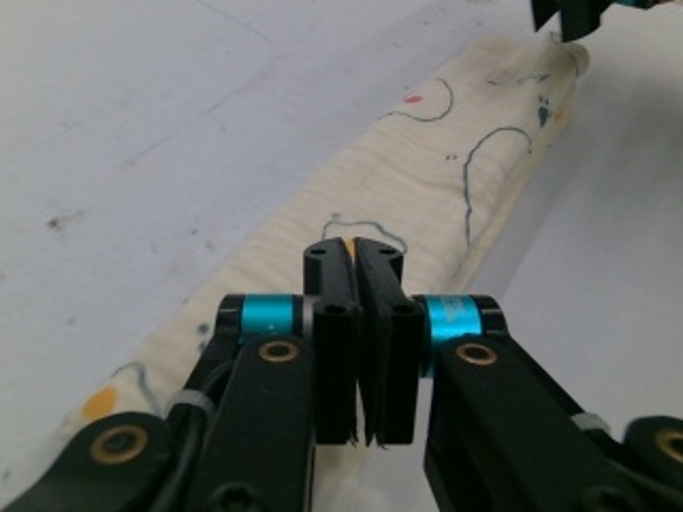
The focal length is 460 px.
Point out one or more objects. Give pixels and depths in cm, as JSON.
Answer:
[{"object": "cloth", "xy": [404, 169], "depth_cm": 19.6}]

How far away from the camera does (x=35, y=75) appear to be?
213 millimetres

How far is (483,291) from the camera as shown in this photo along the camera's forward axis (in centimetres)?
19.2

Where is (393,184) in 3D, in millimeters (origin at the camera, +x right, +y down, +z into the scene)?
(21, -29, 191)

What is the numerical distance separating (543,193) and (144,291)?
0.191 metres

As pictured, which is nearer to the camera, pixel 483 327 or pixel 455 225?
pixel 483 327

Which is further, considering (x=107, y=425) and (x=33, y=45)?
(x=33, y=45)

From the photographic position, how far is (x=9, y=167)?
17.8 centimetres

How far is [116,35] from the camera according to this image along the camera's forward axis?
24.4 cm

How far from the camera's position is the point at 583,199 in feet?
0.790

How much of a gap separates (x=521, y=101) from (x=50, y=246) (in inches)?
8.57

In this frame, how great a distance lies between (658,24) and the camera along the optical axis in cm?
38.9

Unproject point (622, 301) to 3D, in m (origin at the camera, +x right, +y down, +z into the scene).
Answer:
(0.118, 0.019, 0.205)

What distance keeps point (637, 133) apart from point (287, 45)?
21.3cm

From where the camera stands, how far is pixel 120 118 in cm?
20.7

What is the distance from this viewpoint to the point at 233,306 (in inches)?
3.35

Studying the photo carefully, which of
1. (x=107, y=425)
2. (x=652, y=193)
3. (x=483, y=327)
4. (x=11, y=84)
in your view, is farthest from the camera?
(x=652, y=193)

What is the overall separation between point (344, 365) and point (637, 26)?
1.396 feet
